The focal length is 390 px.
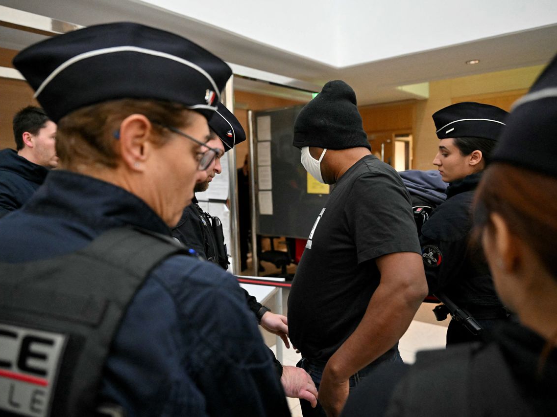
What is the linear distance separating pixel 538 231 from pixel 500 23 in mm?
4076

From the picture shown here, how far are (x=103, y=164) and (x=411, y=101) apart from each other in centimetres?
796

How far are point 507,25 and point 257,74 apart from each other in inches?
91.9

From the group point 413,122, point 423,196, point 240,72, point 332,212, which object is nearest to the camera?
point 332,212

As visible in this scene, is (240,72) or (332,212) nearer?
(332,212)

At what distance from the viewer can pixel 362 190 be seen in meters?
1.27

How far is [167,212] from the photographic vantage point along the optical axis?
0.70 meters

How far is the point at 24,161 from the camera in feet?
7.13

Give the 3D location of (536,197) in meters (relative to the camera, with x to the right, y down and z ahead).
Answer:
(0.28, -0.01, 0.43)

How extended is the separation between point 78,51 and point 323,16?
438cm

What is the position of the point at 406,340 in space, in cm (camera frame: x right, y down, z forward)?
(109, 113, 338)

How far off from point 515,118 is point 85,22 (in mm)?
3503

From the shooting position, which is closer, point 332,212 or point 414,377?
point 414,377

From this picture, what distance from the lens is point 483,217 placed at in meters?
0.51

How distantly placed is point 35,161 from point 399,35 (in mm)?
3708

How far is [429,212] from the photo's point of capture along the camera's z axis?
2.16 m

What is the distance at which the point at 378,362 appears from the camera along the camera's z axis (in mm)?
1330

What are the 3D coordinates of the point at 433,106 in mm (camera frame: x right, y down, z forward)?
(2997, -1977, 7687)

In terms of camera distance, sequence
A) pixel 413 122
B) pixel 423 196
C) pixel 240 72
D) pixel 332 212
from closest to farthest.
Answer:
1. pixel 332 212
2. pixel 423 196
3. pixel 240 72
4. pixel 413 122

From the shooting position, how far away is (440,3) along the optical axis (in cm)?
392

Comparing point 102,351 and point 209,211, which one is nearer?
point 102,351

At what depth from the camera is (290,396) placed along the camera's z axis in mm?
1154

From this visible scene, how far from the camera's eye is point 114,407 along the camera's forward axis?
1.60 ft
